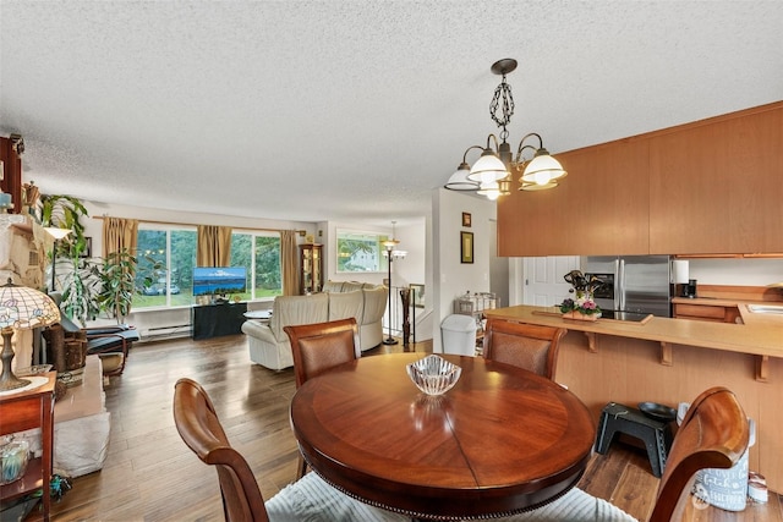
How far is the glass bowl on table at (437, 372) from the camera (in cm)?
136.5
